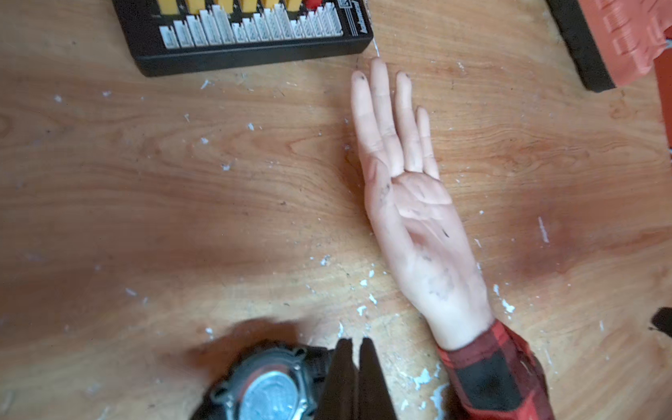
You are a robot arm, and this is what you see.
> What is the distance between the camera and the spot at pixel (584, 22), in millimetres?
281 millimetres.
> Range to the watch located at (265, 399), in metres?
0.143 metres.
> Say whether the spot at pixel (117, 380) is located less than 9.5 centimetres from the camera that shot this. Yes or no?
No.
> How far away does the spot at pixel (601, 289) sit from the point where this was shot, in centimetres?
30.0 centimetres.
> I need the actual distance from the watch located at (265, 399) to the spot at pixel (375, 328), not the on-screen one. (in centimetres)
8.0 centimetres.
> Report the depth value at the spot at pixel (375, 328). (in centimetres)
19.1 centimetres.
